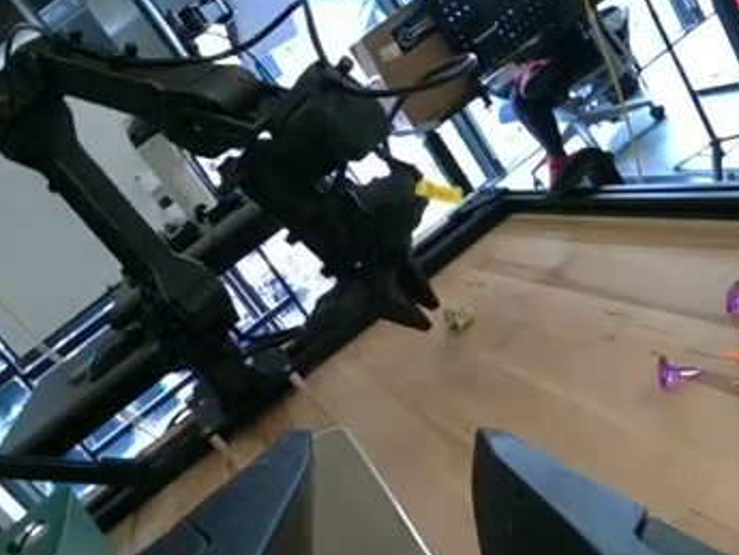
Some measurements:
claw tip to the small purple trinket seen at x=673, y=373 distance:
33cm
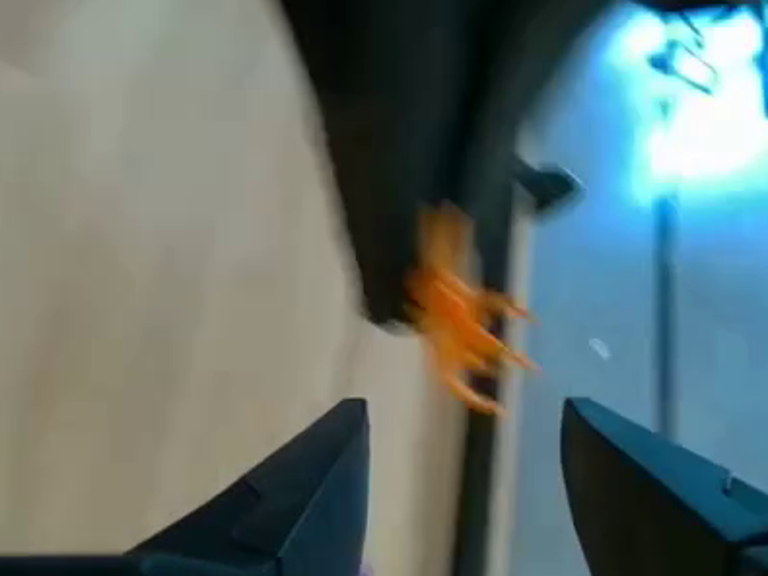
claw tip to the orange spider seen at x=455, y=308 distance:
2cm
